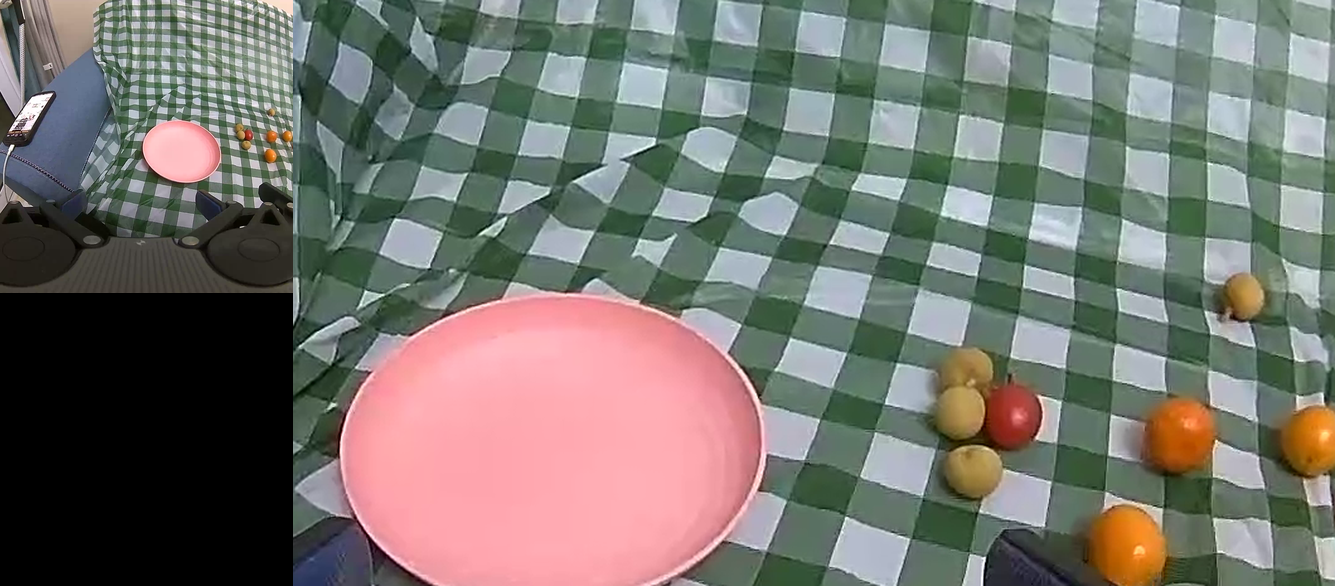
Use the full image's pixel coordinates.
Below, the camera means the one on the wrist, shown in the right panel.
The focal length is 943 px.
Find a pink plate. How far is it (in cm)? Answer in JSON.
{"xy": [552, 450], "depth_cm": 45.0}
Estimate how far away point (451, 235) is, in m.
0.581
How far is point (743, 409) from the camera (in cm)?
45.2
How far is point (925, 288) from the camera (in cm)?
55.1
